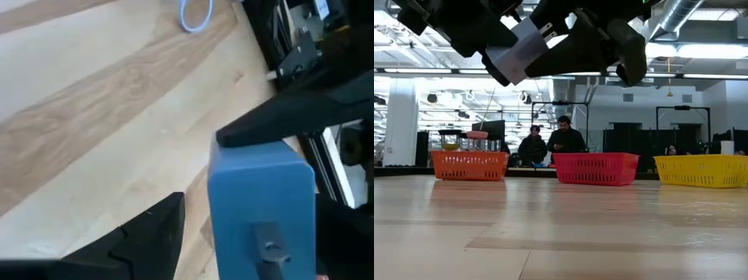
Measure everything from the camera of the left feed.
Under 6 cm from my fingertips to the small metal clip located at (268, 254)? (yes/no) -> Yes
